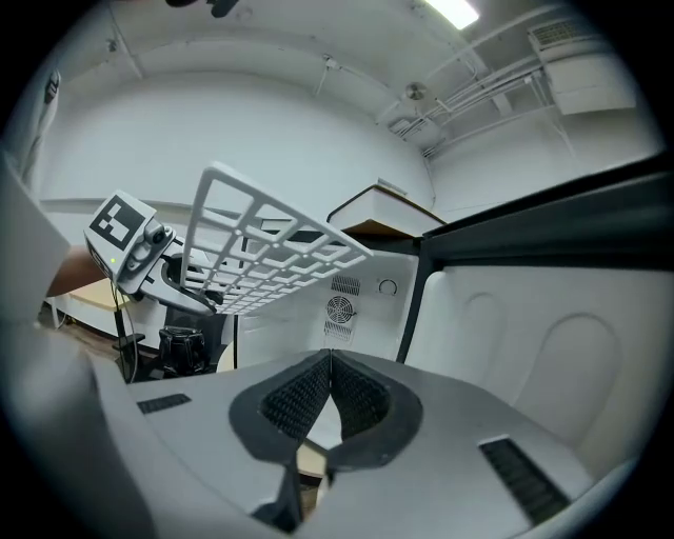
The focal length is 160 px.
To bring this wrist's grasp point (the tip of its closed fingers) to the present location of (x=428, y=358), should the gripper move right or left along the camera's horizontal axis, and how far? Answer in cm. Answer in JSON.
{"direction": "right", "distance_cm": 8.2}

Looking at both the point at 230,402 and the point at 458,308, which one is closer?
the point at 230,402

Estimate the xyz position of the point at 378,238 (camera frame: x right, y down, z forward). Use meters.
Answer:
(0.062, -0.044, 0.216)

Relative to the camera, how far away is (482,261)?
8.0 centimetres

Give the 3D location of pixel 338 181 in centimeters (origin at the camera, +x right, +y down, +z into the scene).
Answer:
(3.7, -81.6, 135.4)

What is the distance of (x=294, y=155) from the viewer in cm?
117.6

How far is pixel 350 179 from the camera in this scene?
4.584 ft

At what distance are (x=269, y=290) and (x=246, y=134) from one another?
1.562 metres

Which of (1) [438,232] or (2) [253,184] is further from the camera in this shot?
(1) [438,232]

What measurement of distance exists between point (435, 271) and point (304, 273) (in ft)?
0.419

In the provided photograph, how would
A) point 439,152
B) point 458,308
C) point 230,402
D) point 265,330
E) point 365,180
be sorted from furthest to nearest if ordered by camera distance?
1. point 439,152
2. point 365,180
3. point 265,330
4. point 458,308
5. point 230,402

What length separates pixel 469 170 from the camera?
1332mm

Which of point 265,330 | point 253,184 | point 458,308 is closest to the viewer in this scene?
point 253,184

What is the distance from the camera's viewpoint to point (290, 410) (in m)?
0.059

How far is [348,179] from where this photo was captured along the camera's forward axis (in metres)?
1.387

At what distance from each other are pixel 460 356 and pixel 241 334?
0.449 meters

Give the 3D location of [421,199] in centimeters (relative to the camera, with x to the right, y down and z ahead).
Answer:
(111.3, -90.1, 178.3)

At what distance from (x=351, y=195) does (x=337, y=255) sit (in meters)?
1.450

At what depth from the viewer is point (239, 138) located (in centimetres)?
97.9

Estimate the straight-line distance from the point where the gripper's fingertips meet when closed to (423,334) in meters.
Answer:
0.079

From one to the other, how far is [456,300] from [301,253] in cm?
12.8

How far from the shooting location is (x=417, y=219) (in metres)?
0.198

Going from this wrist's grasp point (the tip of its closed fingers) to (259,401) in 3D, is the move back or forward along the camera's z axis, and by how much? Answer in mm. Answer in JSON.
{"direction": "back", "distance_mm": 63}

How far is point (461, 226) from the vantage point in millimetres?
103

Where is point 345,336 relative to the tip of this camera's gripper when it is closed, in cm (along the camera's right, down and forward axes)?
(4.1, 14.6, 34.7)

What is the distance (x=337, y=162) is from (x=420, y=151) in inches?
56.08
